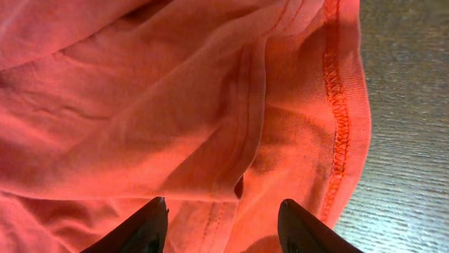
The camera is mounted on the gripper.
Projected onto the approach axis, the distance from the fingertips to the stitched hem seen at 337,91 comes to 4.1 centimeters.
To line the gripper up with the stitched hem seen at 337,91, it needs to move 5.9 centimeters to the right.
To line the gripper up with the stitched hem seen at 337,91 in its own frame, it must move 3.9 centimeters up.
